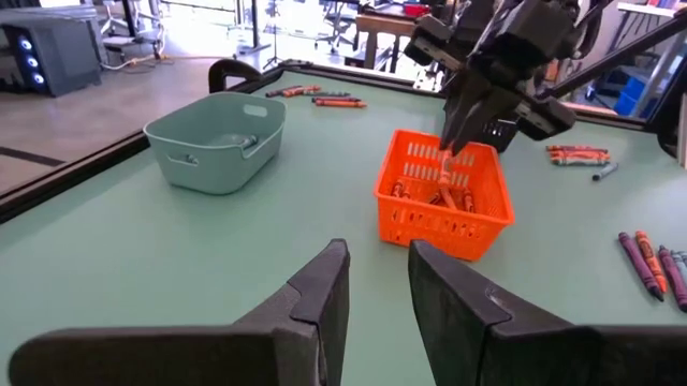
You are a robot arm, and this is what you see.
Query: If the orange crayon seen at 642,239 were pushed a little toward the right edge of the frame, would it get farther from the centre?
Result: yes
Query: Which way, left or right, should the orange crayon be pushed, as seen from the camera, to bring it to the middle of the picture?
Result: left
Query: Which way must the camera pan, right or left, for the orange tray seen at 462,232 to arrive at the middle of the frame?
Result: right
